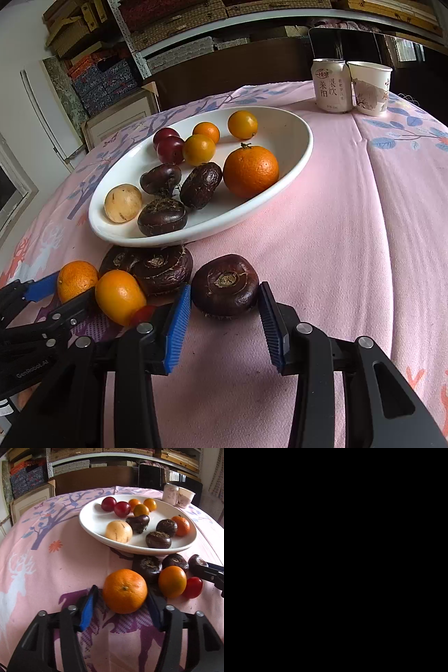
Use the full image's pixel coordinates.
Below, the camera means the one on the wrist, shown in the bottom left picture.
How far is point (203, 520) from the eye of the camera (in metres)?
0.262

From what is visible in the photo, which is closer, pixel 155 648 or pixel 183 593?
pixel 155 648

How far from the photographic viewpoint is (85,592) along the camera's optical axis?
12.7 centimetres

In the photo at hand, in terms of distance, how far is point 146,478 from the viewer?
2.603 feet

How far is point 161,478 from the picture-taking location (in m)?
1.738

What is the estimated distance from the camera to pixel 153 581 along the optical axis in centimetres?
11.8

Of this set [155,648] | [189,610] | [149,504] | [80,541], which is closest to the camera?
[155,648]

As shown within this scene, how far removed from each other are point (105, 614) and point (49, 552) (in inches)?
5.82

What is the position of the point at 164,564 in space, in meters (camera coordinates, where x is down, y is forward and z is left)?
(0.006, 0.132, -0.071)

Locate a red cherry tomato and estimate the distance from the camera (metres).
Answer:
(193, 587), 0.100 metres

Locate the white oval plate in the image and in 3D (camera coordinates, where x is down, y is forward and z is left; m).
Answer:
[94, 516], at (-0.098, 0.227, 0.041)

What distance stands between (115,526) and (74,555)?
80 mm

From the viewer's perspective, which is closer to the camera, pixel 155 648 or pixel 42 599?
pixel 155 648

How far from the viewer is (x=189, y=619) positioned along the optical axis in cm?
5.8

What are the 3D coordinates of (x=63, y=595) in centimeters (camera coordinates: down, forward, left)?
(4.6, 12.3, 6.5)

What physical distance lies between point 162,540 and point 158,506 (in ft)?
0.623

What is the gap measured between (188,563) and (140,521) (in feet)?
0.348

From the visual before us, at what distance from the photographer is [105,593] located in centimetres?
9.7

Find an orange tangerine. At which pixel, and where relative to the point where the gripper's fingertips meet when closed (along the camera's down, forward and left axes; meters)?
(124, 591), offset (-0.009, -0.040, -0.001)

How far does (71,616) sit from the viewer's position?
6.8cm
